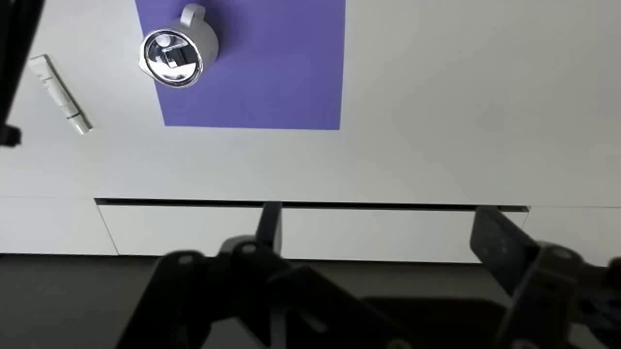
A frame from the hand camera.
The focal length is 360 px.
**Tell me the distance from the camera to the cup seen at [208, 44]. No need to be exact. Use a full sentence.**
Measured from the camera, the cup seen at [208, 44] is 21 inches away.

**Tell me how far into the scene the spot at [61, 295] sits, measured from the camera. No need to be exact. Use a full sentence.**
Judging by eye, the spot at [61, 295] is 33 inches from the camera.

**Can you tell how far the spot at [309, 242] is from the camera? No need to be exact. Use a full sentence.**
Measured from the camera, the spot at [309, 242] is 33 inches away.

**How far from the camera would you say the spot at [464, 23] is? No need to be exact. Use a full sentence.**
Looking through the camera, the spot at [464, 23] is about 22 inches away.

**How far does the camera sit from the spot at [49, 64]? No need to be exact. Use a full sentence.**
The photo places the spot at [49, 64] at a depth of 24 inches.

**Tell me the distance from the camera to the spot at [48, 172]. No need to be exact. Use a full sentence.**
The range from the camera to the spot at [48, 172] is 29 inches.

